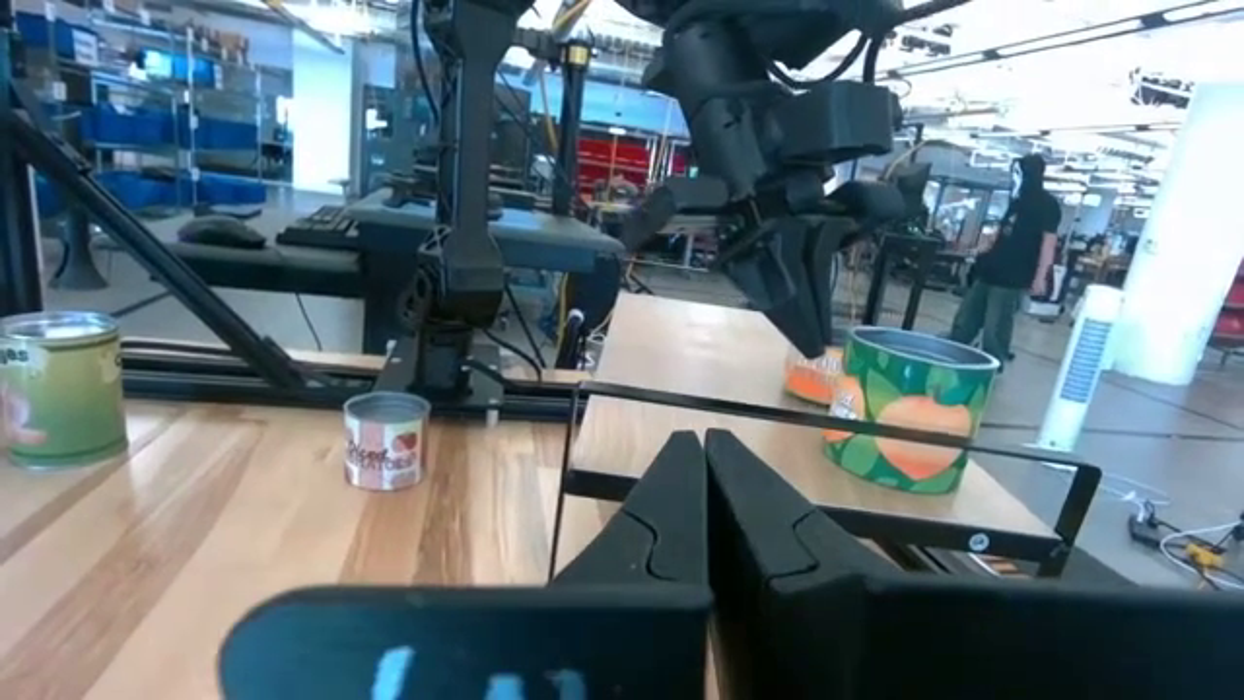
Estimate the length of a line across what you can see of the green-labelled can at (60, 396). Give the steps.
True size ≈ 11.6 cm
Endpoints: (53, 311), (67, 466)
Size in pixels = √((67 − 53)² + (466 − 311)²) = 156 px
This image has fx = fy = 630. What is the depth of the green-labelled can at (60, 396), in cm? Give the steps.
Depth = focal length × true size / size in pixels = 630 × 11.6 / 156 = 46.8 cm
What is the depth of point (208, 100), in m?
4.006
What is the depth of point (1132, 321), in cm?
434.4
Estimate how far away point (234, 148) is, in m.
4.137
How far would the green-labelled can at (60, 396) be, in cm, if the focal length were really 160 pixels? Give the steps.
Depth = focal length × true size / size in pixels = 160 × 11.6 / 156 = 11.9 cm
